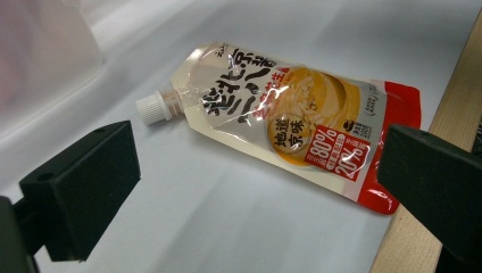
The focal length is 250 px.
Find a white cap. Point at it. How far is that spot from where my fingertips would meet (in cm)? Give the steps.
Where the fingertips would meet: pixel (263, 140), depth ≈ 11.2 cm
White cap: pixel (152, 109), depth ≈ 15.5 cm
Ahead = object depth − fingertip depth = 15.5 − 11.2 = 4.3 cm
Right of the fingertips ≈ -6.5 cm
Down from the fingertips ≈ -1.9 cm
Total distance = √(ahead² + right² + down²) = √(4.3² + (-6.5)² + (-1.9)²) = 8.0 cm
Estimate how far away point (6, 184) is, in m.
0.146
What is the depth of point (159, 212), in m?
0.135
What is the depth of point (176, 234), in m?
0.129
